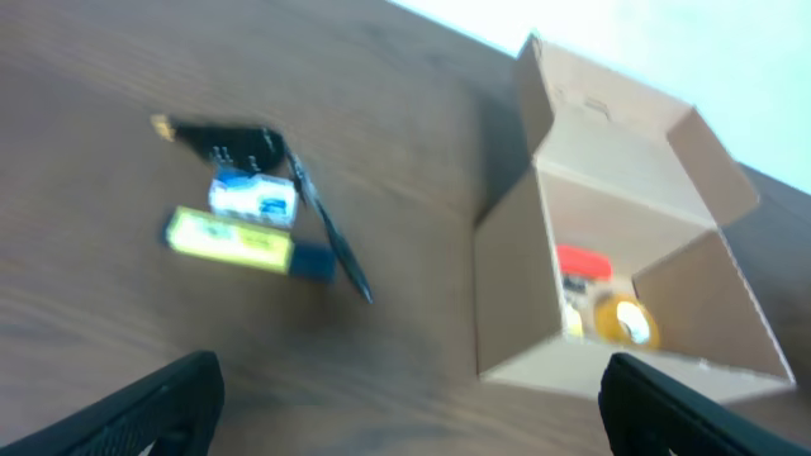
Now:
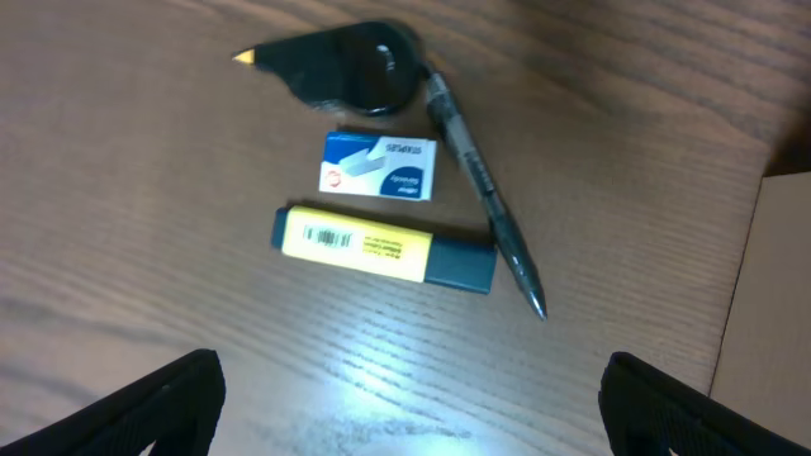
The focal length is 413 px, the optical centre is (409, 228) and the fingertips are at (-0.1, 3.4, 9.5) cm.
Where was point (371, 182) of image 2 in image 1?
[250, 198]
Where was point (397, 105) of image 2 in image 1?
[271, 162]
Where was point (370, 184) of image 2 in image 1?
[249, 200]
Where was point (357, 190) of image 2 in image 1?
[238, 204]
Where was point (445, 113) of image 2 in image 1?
[301, 174]
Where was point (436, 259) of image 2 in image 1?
[295, 256]
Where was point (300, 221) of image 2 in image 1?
[192, 218]
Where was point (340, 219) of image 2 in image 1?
[224, 220]
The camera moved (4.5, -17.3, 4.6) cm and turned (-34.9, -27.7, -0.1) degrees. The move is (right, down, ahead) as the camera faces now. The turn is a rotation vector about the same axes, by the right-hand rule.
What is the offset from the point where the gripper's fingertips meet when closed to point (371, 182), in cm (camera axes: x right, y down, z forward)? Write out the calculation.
In image 1: (250, 198)
Lens distortion: small
Corrected for the turn = (250, 198) rotated by (34.9, 27.7, 0.1) degrees = (450, -98)
Parallax in y = -98 - 182 = -280 px
Pixels from centre = -98 - 228 = -326 px
Depth = (focal length * move down - pixels from centre * move ahead) / parallax = (413 * (-17.3) - (-326) * 4.6) / (-280) = (-7144.9 - (-1499.6)) / (-280) = -5645.3 / (-280) = 20.2 cm
Right of the camera = (x - centre x) * depth / focal length = (371 - 409) * 20.2 / 413 = -1.9 cm
Down from the camera = (y - centre y) * depth / focal length = (182 - 228) * 20.2 / 413 = -2.2 cm
From the fingertips = (right, down, depth) - fingertips = (-1.9, -2.2, 20.2) - (-0.1, 3.4, 9.5) = (-1.8, -5.6, 10.7) cm
Would the fingertips close on that exact spot? no
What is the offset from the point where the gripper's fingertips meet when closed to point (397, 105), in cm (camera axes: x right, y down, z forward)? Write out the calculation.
In image 1: (271, 162)
Lens distortion: small
Corrected for the turn = (271, 162) rotated by (34.9, 27.7, 0.1) degrees = (472, -162)
Parallax in y = -162 - 105 = -267 px
Pixels from centre = -162 - 228 = -390 px
Depth = (focal length * move down - pixels from centre * move ahead) / parallax = (413 * (-17.3) - (-390) * 4.6) / (-267) = (-7144.9 - (-1794)) / (-267) = -5350.9 / (-267) = 20.0 cm
Right of the camera = (x - centre x) * depth / focal length = (397 - 409) * 20.0 / 413 = -0.6 cm
Down from the camera = (y - centre y) * depth / focal length = (105 - 228) * 20.0 / 413 = -6.0 cm
From the fingertips = (right, down, depth) - fingertips = (-0.6, -6.0, 20.0) - (-0.1, 3.4, 9.5) = (-0.5, -9.4, 10.5) cm
Would the fingertips close on that exact spot? no
